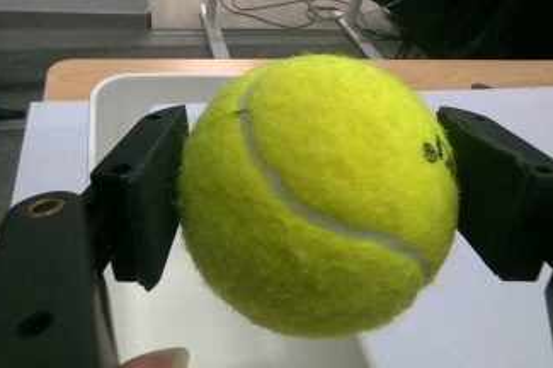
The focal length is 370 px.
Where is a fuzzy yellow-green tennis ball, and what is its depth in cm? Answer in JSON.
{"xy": [319, 201], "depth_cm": 5.9}
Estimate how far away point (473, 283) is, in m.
0.273
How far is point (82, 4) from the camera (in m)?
1.559
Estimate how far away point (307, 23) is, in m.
2.094
